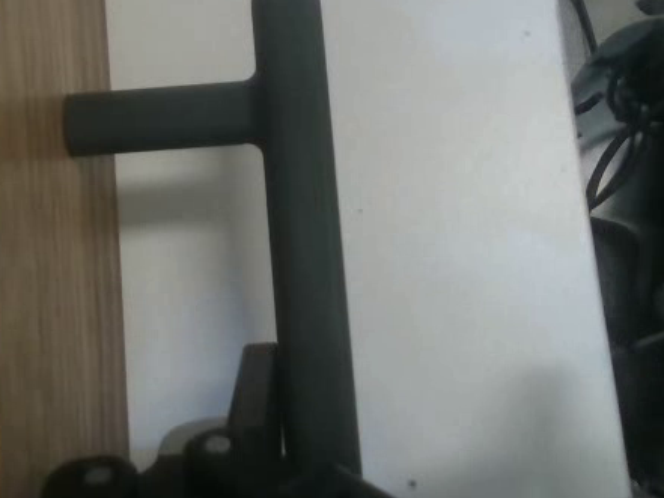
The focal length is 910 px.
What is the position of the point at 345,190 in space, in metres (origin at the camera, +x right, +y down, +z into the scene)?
(0.004, -0.017, 0.256)

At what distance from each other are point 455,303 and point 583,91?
1.529 feet

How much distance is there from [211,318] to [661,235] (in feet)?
1.588

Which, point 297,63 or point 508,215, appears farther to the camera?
point 508,215

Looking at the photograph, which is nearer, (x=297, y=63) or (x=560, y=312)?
(x=297, y=63)

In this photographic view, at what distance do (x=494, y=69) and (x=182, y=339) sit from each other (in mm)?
116

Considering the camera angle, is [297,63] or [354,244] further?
[354,244]

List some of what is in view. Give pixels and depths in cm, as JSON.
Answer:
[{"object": "handle", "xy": [301, 224], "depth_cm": 16.7}]

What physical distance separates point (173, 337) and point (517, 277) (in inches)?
3.79

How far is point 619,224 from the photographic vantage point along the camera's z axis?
654 millimetres

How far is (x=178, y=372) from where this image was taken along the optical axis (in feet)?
0.820

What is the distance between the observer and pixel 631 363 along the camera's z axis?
2.083 ft

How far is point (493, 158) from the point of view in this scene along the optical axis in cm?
25.8

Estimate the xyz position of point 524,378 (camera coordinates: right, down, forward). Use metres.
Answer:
(0.052, 0.035, 0.252)

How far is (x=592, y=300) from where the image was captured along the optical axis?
10.03 inches

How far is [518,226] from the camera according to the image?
25.6 centimetres

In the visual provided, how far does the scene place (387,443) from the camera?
250 millimetres

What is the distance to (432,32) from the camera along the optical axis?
26.0cm
